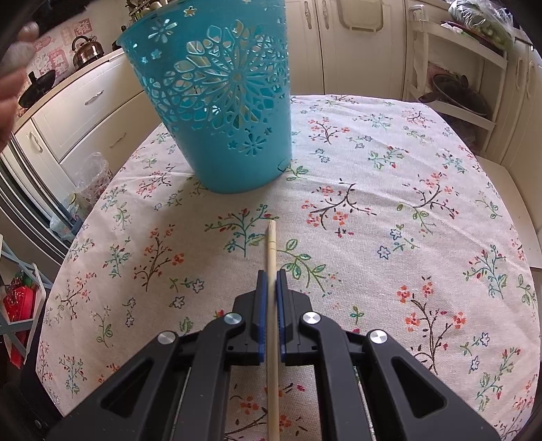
Input: If I'm looking through this camera, how far away is the off-white tabletop at (394, 201)? A rough figure will do. Use a full sentence.
Output: The off-white tabletop at (394, 201) lies at roughly 15 centimetres from the camera.
Input: Which is the closer of the two, the point at (279, 385) or the point at (392, 64)? Use a full sentence.
Output: Looking at the point at (279, 385) and the point at (392, 64), what sits nearer the lens is the point at (279, 385).
Input: Give an estimate of the distance between the pale wooden chopstick at (271, 250) and the teal basket at (217, 97). A rough figure will do. Use a full sentence.
Output: The estimated distance from the teal basket at (217, 97) to the pale wooden chopstick at (271, 250) is 10 centimetres.
Input: Depth estimate for the point at (245, 375), please. A rough figure will do. Use a full sentence.
Output: Seen from the camera, the point at (245, 375) lies at a depth of 9 centimetres.
Input: What is the true 3D distance from the off-white tabletop at (394, 201) to the point at (233, 108)? A rough figure will do. Use a full sentence.
Output: Measured in 3D, the distance from the off-white tabletop at (394, 201) to the point at (233, 108) is 14 centimetres.
